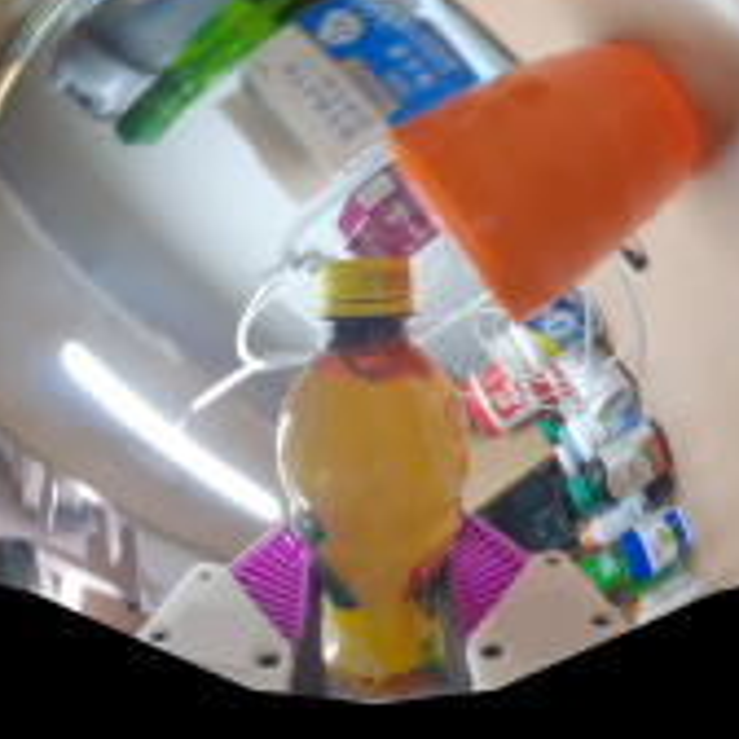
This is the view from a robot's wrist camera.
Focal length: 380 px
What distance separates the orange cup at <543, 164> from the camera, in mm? Approximately 78 millimeters.
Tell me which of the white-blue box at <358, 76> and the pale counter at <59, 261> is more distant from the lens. The pale counter.
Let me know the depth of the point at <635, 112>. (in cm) Approximately 6.9 centimeters.
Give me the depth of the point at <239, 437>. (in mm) Approximately 511 millimeters.
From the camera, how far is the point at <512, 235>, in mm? Approximately 86 millimeters.
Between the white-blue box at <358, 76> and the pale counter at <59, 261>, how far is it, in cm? Approximately 42.1 centimeters.
